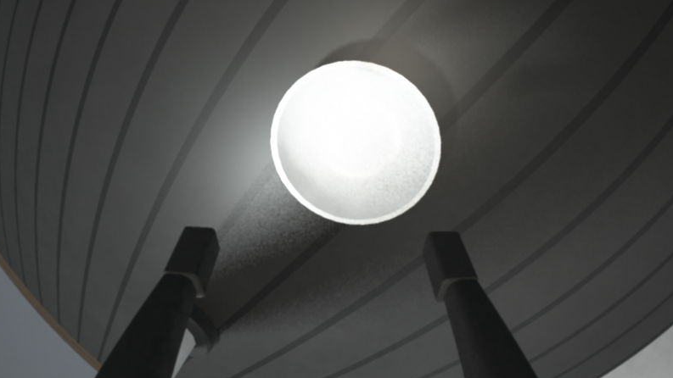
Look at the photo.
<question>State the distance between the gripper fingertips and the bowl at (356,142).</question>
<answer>0.105 metres</answer>
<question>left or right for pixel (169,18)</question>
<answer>Left</answer>
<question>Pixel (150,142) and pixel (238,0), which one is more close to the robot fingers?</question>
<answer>Pixel (238,0)</answer>
